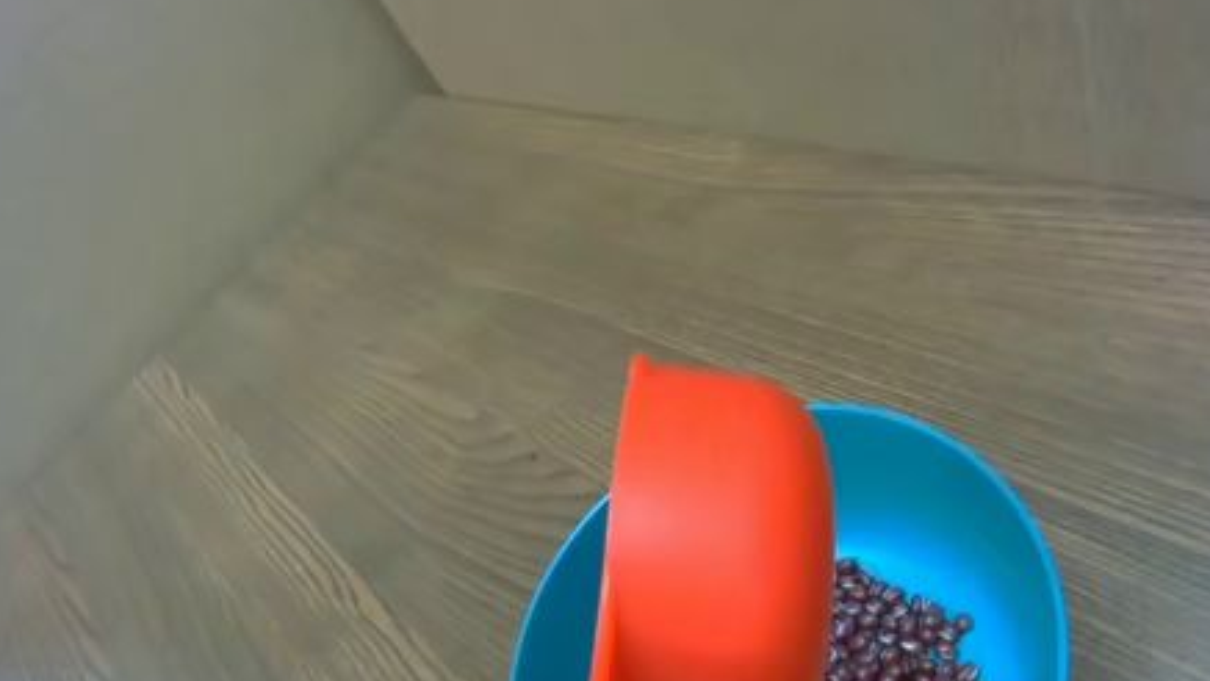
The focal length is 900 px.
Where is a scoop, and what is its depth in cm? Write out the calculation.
Location: (721, 505)
Edges: (605, 567), (828, 591)
Size in pixels = sqrt((828 - 605)^2 + (591 - 567)^2) = 224 px
Real size ≈ 3.2 cm
Depth = focal length * real size / size in pixels = 900 * 3.2 / 224 = 12.9 cm
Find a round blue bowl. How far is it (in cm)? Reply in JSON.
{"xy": [937, 527], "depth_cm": 29.0}
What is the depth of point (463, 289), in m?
0.662
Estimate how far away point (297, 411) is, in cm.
67.8
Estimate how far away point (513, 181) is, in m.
0.720
